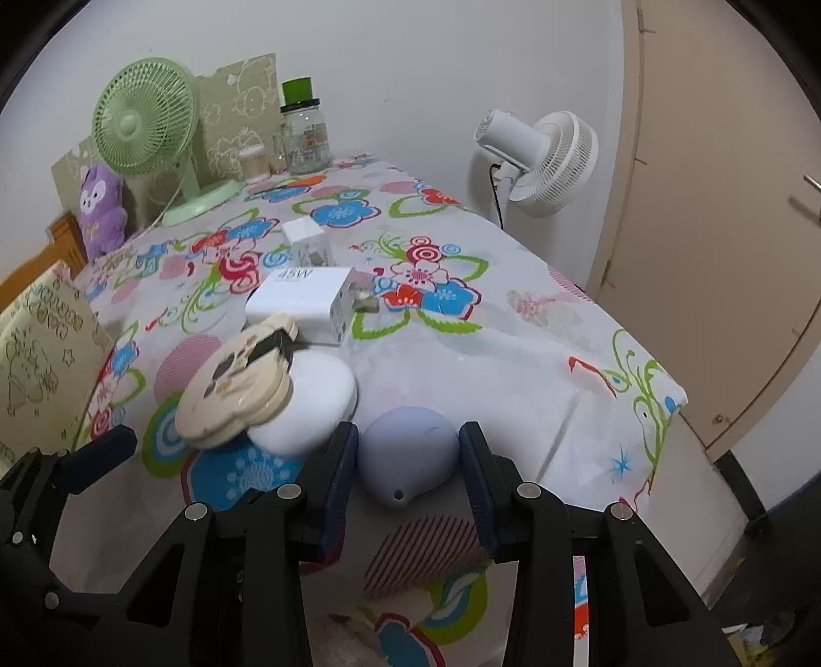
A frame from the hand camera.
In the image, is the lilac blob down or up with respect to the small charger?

down

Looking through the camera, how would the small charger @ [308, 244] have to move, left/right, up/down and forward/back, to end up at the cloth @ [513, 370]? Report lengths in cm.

right 11.6, then down 7.9, then back 4.5

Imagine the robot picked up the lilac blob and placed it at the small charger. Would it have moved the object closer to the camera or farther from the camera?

farther

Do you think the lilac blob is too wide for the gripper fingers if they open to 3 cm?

Yes

